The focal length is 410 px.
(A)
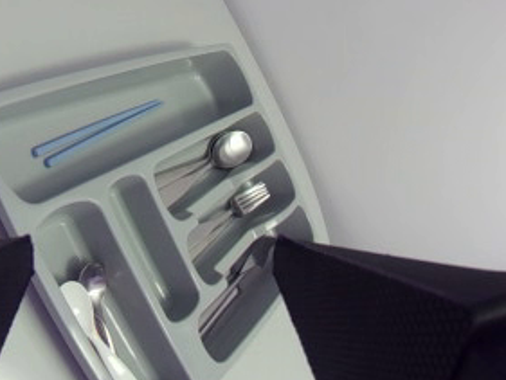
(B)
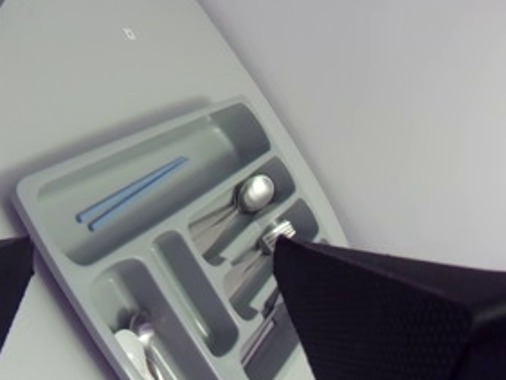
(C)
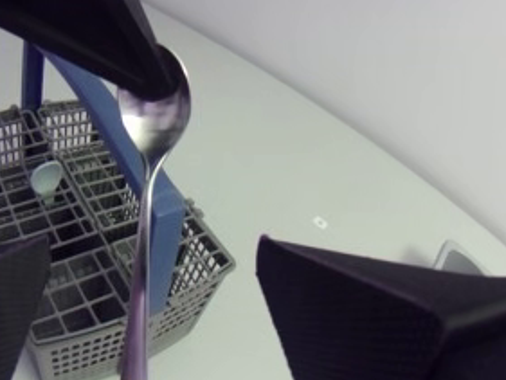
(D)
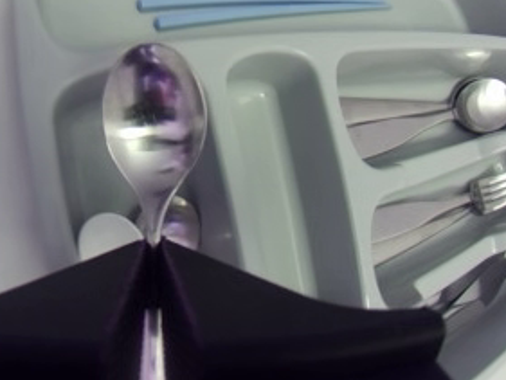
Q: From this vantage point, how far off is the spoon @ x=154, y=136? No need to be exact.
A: Its depth is about 11 cm.
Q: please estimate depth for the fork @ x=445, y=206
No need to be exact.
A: The depth is 25 cm.
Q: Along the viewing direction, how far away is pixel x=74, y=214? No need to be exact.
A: That's 14 cm.
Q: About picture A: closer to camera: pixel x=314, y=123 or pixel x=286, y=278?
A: It looks like pixel x=286, y=278 is nearer.
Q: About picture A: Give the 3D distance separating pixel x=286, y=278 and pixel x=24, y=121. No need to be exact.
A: The distance is about 27 cm.
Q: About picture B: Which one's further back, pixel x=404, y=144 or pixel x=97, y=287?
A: That would be pixel x=404, y=144.
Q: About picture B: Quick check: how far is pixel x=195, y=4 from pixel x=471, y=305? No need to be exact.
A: It's about 77 cm.
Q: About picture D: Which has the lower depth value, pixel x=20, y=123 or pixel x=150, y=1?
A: Looks like pixel x=20, y=123.
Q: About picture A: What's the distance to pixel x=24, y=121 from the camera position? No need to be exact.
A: About 28 cm.
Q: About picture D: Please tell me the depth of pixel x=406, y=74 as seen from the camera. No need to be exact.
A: Pixel x=406, y=74 sits about 25 cm away.
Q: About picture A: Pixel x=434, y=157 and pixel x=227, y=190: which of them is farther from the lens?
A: That's pixel x=434, y=157.
